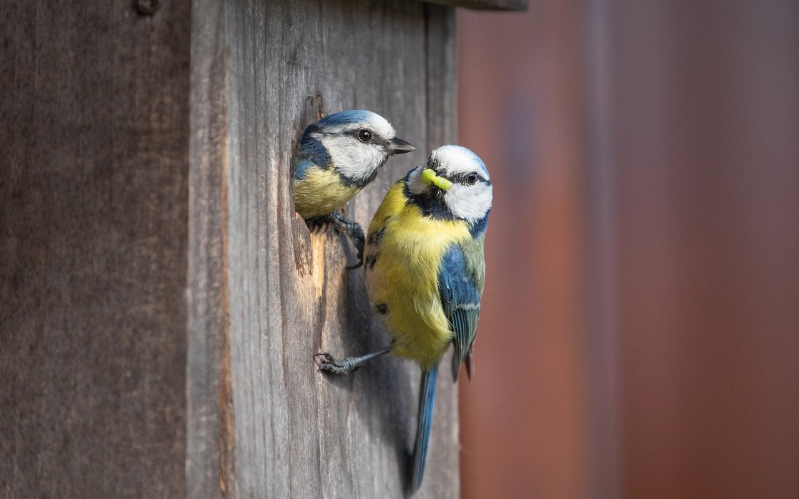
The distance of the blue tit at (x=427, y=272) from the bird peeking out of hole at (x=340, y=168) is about 4.6 centimeters.
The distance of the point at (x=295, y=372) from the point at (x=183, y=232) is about 5.8 centimeters.
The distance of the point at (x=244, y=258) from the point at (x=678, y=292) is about 21.3 centimeters.
